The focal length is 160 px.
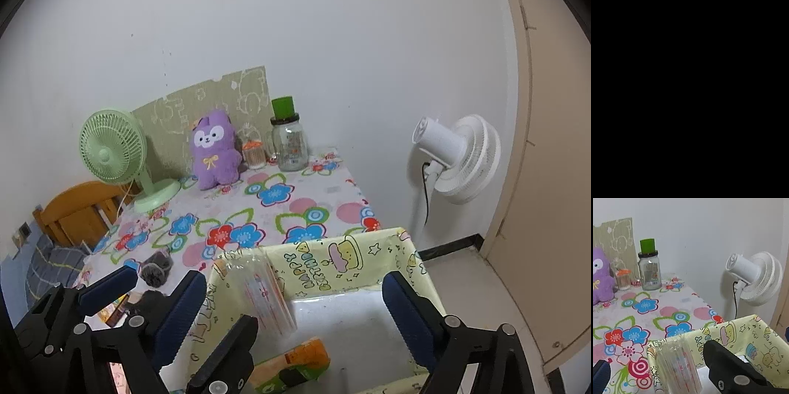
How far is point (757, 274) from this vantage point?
703 mm

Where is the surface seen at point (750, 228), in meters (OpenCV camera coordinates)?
(0.354, -0.404, 0.814)

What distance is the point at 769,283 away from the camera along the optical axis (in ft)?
2.062

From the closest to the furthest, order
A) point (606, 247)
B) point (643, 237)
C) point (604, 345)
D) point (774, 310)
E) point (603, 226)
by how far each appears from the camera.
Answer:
point (604, 345) < point (603, 226) < point (606, 247) < point (643, 237) < point (774, 310)

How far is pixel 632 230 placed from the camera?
0.574 m

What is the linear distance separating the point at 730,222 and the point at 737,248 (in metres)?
0.158

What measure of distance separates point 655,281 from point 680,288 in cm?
9.5

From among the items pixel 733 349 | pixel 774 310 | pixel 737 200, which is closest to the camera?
pixel 733 349

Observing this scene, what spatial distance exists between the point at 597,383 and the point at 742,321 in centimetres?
23.1

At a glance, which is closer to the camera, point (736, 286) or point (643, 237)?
point (643, 237)

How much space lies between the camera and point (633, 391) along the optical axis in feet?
0.726

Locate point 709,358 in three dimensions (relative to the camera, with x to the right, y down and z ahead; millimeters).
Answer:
(13, 39, 94)

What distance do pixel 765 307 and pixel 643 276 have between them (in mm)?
1067

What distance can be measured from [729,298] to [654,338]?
0.717m

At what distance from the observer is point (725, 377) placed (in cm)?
6.7

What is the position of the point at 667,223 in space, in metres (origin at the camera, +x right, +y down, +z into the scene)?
(-0.093, -0.321, 0.624)

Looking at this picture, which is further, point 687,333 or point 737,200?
point 737,200

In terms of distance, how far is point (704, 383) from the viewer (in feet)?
0.773

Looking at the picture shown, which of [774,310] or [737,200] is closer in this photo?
[737,200]

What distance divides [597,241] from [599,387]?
61.7 cm

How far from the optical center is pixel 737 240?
81.2cm

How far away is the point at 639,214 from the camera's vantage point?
1.821 ft

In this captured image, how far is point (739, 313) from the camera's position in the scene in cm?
112.0
